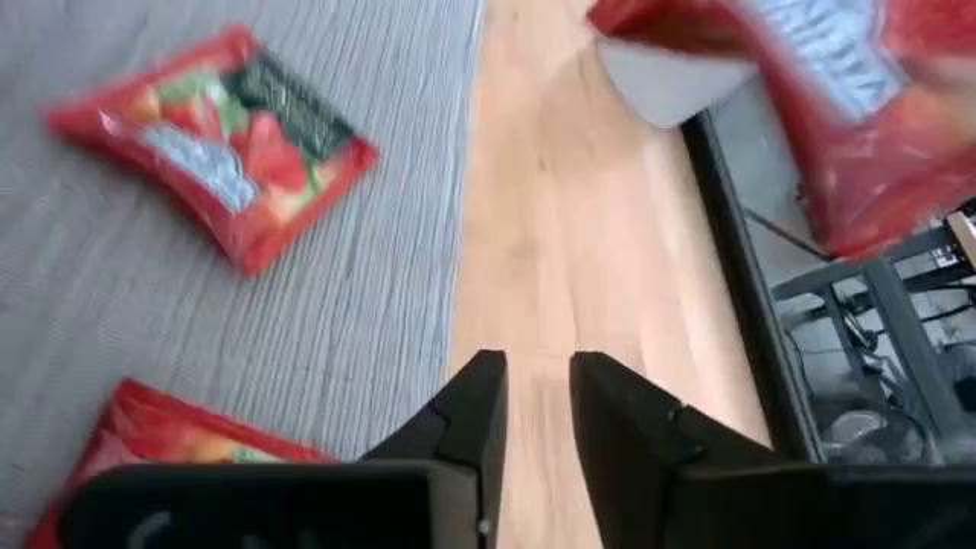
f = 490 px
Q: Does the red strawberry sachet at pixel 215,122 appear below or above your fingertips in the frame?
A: The red strawberry sachet at pixel 215,122 appears above the fingertips in the frame.
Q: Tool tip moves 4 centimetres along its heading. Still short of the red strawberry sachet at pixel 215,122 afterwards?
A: yes
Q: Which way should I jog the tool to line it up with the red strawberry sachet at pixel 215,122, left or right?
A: From what I can see, left.
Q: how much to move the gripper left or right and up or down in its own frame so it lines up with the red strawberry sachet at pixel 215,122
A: It's 9.8 centimetres to the left and 4.7 centimetres up.
